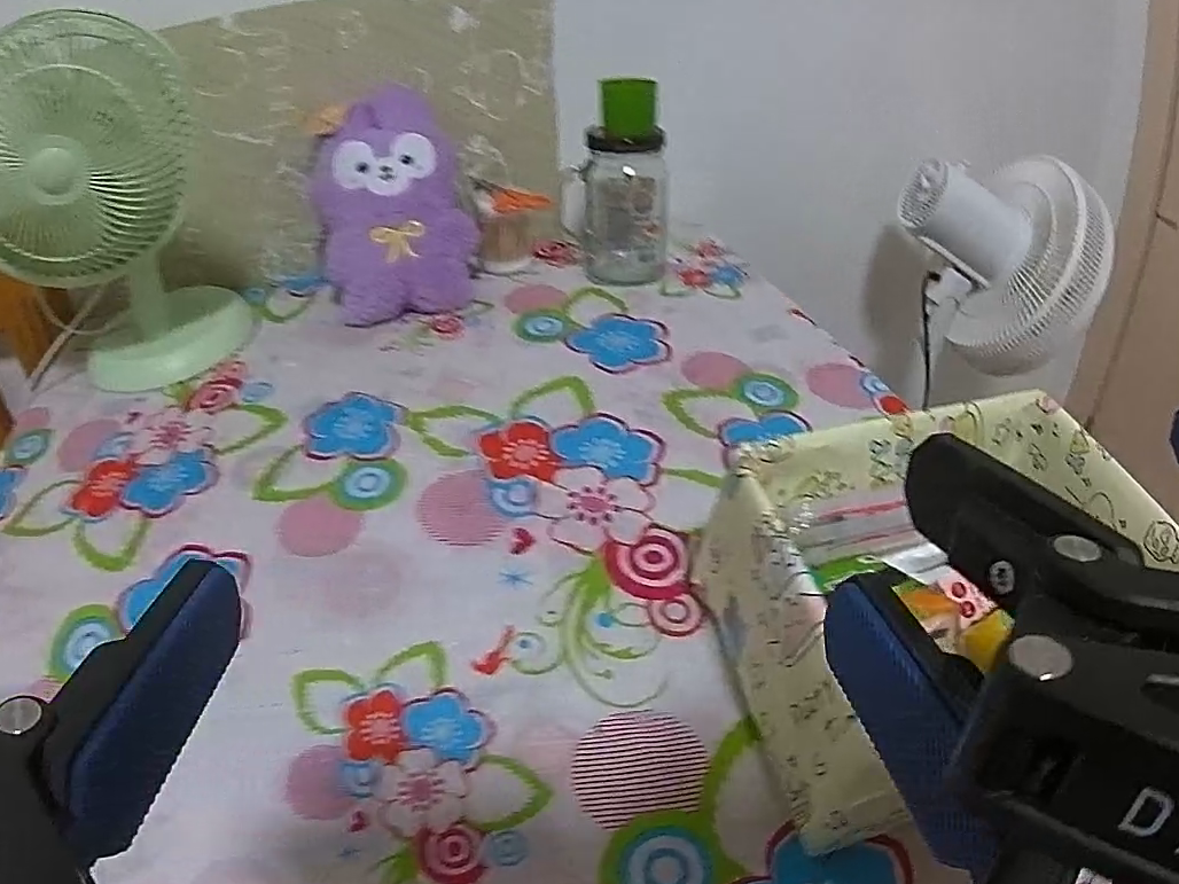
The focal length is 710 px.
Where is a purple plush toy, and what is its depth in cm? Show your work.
Pixel: (383, 182)
Edge pixels: (319, 218), (455, 190)
Apparent span = sqrt((455 - 319)**2 + (218 - 190)**2) = 139 px
True span ~ 12.6 cm
Depth = focal length * true span / apparent span = 710 * 12.6 / 139 = 64.4 cm
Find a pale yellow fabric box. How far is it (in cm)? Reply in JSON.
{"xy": [752, 576], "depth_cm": 26.4}
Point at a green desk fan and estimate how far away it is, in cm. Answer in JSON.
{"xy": [64, 131], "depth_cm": 39.0}
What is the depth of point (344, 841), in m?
0.237
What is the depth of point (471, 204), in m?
0.693
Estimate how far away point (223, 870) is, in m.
0.218
